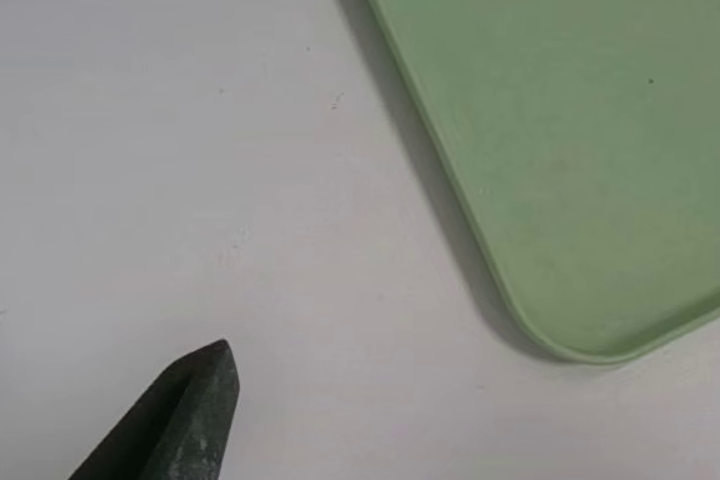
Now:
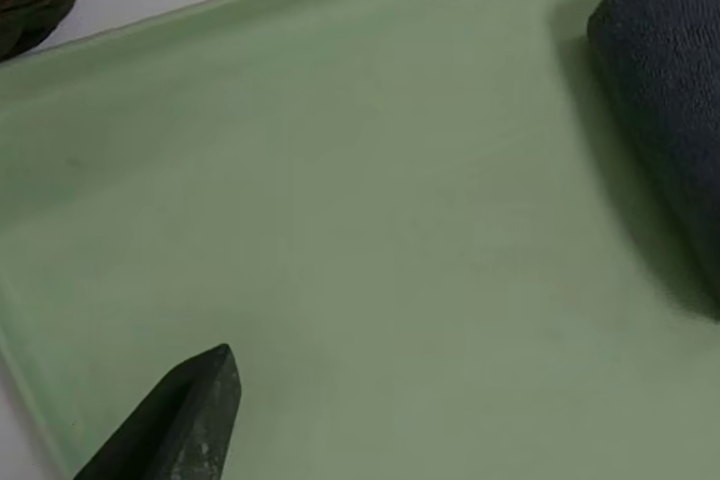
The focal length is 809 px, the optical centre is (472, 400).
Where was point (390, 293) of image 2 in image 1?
out of view
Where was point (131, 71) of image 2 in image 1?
out of view
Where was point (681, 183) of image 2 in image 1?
out of view
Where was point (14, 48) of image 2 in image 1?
out of view
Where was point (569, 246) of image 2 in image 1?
out of view
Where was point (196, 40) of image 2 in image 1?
out of view
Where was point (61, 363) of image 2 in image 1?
out of view
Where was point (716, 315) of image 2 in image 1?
out of view
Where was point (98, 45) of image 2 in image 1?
out of view
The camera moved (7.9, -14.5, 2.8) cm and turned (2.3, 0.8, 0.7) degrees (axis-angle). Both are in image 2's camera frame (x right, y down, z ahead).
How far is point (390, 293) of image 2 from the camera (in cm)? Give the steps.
Same point in image 1: out of view, so can't triangulate
Depth ≈ 27.2 cm
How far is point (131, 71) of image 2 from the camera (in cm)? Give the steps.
Same point in image 1: out of view, so can't triangulate
Depth ≈ 25.7 cm
